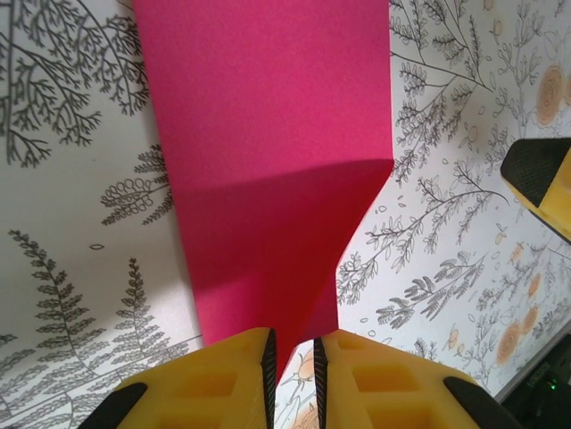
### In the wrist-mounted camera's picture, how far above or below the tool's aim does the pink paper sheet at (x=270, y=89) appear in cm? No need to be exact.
6 up

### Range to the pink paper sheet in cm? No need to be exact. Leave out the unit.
11

